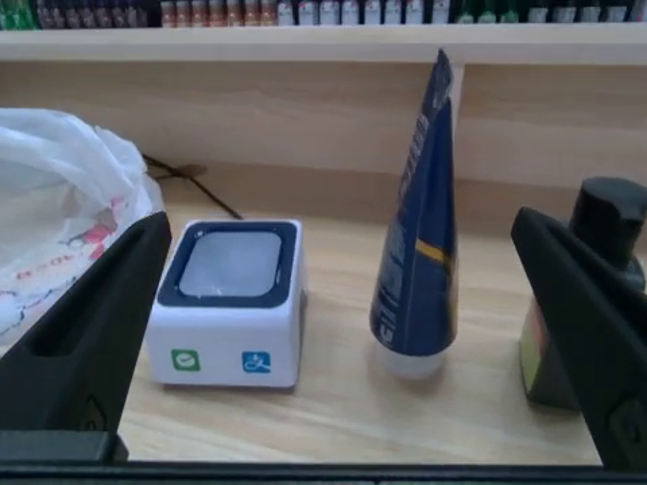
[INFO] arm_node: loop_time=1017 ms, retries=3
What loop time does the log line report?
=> The log line reports a loop time of 1017 ms.
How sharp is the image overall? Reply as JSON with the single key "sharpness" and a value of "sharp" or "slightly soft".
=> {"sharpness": "slightly soft"}
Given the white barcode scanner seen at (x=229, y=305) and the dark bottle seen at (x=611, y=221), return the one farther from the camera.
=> The white barcode scanner.
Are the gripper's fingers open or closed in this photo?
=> The gripper's fingers are open.
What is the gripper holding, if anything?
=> The gripper does not appear to be holding anything.
